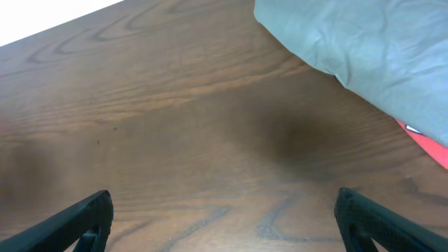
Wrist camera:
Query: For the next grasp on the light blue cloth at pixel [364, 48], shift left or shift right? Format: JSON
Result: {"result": "right"}
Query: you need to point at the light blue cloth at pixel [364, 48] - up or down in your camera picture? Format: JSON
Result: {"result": "up"}
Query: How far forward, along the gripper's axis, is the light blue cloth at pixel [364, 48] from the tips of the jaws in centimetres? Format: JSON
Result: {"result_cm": 24.3}
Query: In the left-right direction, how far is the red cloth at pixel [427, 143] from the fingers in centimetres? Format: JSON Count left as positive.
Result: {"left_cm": -23.6}
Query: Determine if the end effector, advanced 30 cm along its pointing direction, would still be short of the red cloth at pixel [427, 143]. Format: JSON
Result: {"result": false}
